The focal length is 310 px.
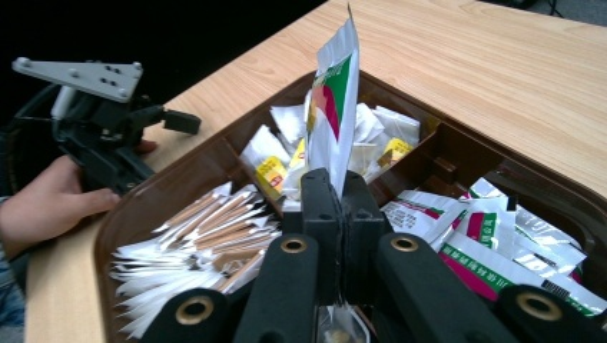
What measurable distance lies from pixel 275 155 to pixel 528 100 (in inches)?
9.04

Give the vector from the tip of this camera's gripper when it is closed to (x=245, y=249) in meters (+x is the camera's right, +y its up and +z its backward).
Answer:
(-0.046, -0.044, -0.089)

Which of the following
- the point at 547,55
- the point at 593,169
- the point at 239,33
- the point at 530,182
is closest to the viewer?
the point at 530,182

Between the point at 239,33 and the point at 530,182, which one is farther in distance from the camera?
the point at 239,33

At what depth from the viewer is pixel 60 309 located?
11.09 inches

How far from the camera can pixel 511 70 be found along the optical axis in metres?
0.302

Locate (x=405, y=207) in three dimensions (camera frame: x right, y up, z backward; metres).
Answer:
(0.068, -0.024, -0.206)

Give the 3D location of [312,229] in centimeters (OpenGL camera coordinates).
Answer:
(0.2, -1.5, -7.9)

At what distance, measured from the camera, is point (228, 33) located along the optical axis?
56.9 cm

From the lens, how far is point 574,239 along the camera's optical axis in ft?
0.561

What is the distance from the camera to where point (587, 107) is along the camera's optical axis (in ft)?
0.832

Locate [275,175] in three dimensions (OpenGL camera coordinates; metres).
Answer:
(-0.022, -0.003, -0.256)

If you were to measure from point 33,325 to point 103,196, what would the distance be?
12.6 centimetres

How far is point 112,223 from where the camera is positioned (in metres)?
0.242

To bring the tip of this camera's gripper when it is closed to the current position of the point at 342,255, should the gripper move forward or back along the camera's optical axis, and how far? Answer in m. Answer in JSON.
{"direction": "back", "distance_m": 0.032}

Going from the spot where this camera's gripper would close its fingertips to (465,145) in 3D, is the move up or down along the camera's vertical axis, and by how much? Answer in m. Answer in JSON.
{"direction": "up", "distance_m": 0.024}

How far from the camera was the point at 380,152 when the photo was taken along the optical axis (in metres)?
0.224

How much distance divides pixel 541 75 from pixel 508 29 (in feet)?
0.275

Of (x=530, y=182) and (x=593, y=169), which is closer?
(x=530, y=182)

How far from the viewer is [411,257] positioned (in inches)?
2.59

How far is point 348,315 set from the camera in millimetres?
156

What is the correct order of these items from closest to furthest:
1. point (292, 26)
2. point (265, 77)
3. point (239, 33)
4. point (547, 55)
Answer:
1. point (547, 55)
2. point (265, 77)
3. point (292, 26)
4. point (239, 33)

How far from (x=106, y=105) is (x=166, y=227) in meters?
0.119

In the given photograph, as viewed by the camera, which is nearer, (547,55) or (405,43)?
(547,55)

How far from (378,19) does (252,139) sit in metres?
0.277

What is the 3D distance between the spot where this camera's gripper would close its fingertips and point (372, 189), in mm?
105

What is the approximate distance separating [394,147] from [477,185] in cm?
6.3
